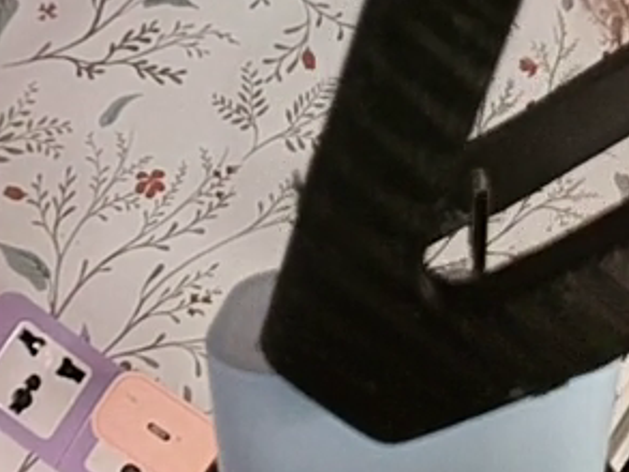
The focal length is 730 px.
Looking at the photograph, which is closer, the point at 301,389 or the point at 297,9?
the point at 301,389

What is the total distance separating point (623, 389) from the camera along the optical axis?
35.3 cm

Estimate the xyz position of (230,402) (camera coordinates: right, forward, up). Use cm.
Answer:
(-0.8, 6.9, -1.6)

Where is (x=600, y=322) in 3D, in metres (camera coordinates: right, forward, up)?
(0.021, 0.051, -0.007)

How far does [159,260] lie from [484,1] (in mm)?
288

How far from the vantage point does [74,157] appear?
1.052ft

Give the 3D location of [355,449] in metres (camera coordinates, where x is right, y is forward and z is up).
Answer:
(0.003, 0.067, -0.020)

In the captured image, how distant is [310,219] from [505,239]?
322 mm

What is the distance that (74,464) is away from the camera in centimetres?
26.1

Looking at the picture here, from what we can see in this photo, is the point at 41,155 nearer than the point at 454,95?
No

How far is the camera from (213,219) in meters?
0.329

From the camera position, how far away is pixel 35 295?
30.3 cm

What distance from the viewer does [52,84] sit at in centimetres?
32.6

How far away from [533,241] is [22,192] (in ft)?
0.819

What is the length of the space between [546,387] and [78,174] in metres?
0.295

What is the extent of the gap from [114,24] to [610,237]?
0.331 meters

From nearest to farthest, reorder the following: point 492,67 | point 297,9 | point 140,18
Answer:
point 492,67 → point 140,18 → point 297,9

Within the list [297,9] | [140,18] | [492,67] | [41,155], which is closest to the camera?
[492,67]

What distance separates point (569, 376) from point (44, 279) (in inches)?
11.24

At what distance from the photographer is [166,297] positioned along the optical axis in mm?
316

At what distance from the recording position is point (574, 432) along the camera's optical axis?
0.065 metres

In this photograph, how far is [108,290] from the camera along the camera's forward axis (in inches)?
12.22

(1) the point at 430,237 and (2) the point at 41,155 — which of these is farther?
(2) the point at 41,155
